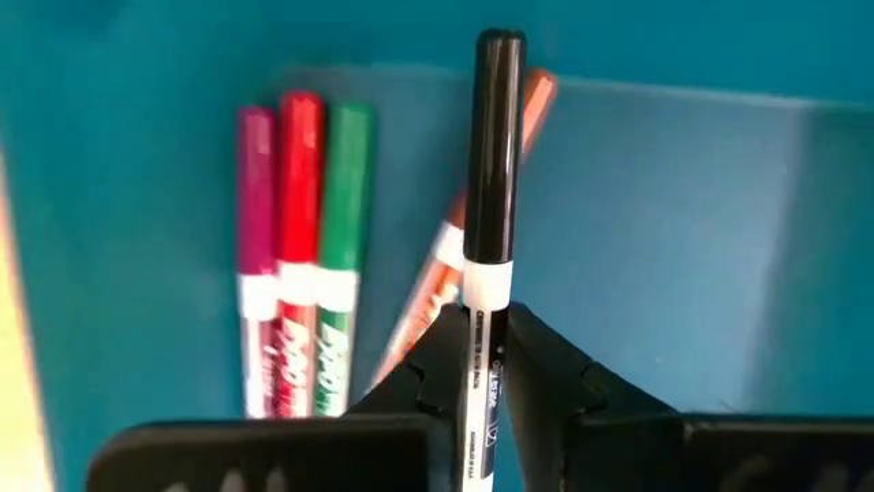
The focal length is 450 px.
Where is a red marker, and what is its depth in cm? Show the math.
Position in the image: (302, 103)
Edges: (278, 254), (316, 255)
Apparent span = sqrt((316 - 278)**2 + (255 - 254)**2) = 38 px
Physical span ~ 1.0 cm
Distance from the camera = focal length * physical span / apparent span = 450 * 1.0 / 38 = 11.8 cm
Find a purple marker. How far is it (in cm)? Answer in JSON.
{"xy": [256, 275], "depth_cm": 12.4}
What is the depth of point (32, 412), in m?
0.148
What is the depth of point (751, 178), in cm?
12.9
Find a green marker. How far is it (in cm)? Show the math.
Position in the image: (350, 131)
Edges: (319, 258), (361, 262)
Apparent span = sqrt((361 - 319)**2 + (262 - 258)**2) = 42 px
Physical span ~ 1.2 cm
Distance from the camera = focal length * physical span / apparent span = 450 * 1.2 / 42 = 12.9 cm
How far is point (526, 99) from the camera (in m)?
0.117
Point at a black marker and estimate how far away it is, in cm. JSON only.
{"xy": [496, 122], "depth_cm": 8.7}
